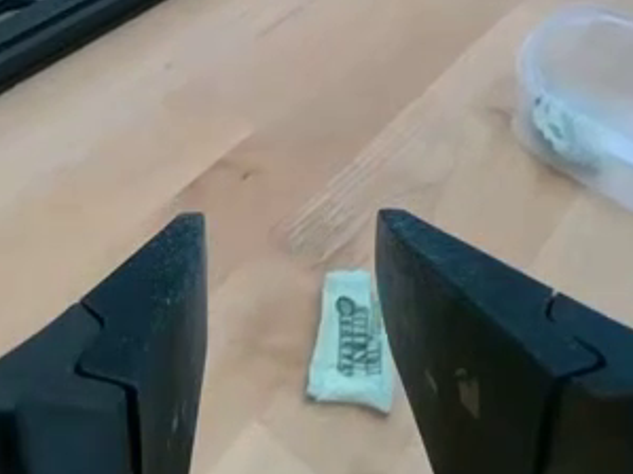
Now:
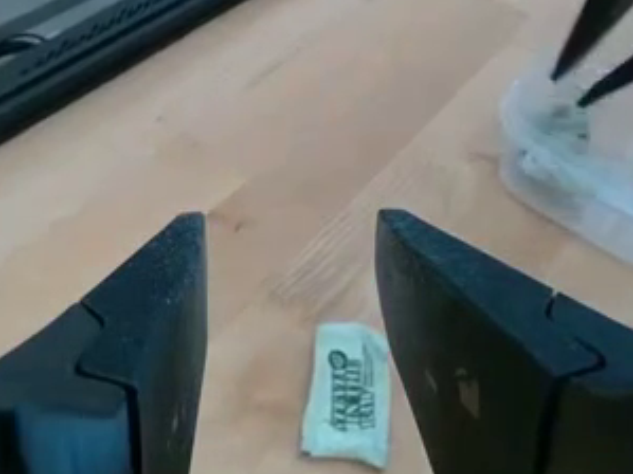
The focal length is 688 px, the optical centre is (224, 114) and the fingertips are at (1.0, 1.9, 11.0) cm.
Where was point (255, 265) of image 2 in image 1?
[262, 214]
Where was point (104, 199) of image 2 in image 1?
[109, 147]
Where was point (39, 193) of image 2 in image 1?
[42, 141]
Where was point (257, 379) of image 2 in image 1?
[263, 324]
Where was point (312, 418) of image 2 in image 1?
[319, 363]
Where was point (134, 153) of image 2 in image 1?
[139, 102]
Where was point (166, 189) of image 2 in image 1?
[172, 137]
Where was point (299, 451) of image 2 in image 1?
[305, 396]
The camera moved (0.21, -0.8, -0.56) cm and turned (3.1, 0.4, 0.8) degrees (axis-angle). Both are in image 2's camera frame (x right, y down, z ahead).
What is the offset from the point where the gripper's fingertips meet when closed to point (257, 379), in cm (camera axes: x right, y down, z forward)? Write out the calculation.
In image 1: (263, 324)
Lens distortion: small, but the parallax is too slight for a reliable depth
Depth ~ 27.9 cm
Right of the camera = (x - centre x) * depth / focal length = (257 - 224) * 27.9 / 688 = 1.3 cm
Down from the camera = (y - centre y) * depth / focal length = (379 - 114) * 27.9 / 688 = 10.7 cm
Offset = (right, down, depth) - fingertips = (1.3, 10.7, 27.9) - (1.0, 1.9, 11.0) = (0.3, 8.8, 16.9) cm
Is that point where the fingertips would close? no
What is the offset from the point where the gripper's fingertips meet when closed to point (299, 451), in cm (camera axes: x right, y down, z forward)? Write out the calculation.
In image 1: (305, 396)
Lens distortion: small, but the parallax is too slight for a reliable depth
Depth ~ 25.8 cm
Right of the camera ~ 2.8 cm
Down from the camera ~ 12.8 cm
Offset = (right, down, depth) - fingertips = (2.8, 12.8, 25.8) - (1.0, 1.9, 11.0) = (1.8, 10.9, 14.8) cm
Is that point where the fingertips would close? no
